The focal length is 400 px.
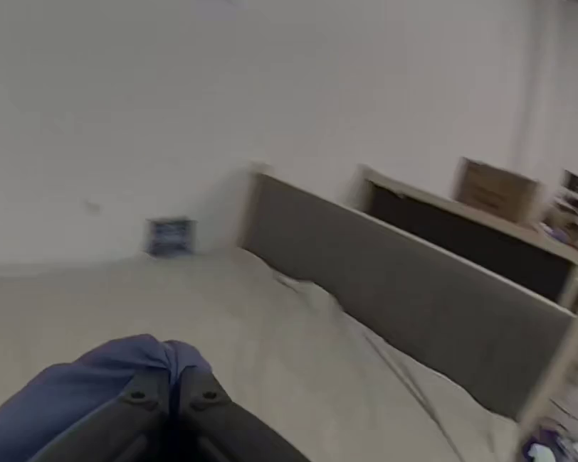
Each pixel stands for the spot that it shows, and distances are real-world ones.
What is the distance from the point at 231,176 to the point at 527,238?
4.168ft

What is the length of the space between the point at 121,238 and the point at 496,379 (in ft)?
3.829

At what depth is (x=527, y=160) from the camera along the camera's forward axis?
14.857 feet

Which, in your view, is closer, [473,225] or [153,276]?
[153,276]

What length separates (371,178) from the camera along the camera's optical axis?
2109 millimetres

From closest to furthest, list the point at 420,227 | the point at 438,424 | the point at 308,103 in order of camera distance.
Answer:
1. the point at 438,424
2. the point at 308,103
3. the point at 420,227

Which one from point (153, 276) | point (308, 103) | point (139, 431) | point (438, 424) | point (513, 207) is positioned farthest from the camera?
point (513, 207)

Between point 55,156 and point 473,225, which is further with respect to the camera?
point 473,225

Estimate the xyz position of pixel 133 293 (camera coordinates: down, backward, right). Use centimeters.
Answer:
(17.9, -105.1, -42.4)

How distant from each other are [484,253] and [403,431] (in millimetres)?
1169

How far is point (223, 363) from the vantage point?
0.867 meters

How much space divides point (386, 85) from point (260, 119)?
0.917 meters

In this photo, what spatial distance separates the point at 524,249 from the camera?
1600mm

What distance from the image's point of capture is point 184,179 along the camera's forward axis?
1.348 m

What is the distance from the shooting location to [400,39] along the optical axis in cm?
202.0

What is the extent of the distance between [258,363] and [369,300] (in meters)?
0.379

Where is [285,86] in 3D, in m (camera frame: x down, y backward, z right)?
(-0.565, -1.528, 0.001)

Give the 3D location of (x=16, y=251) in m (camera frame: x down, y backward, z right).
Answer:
(0.074, -0.991, -0.790)

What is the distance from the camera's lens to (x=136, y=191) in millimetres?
1227

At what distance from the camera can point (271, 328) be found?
103.2 cm

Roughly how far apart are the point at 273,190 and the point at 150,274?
50.2 cm

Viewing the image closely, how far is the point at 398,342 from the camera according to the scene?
1046 millimetres

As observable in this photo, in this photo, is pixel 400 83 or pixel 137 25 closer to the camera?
pixel 137 25
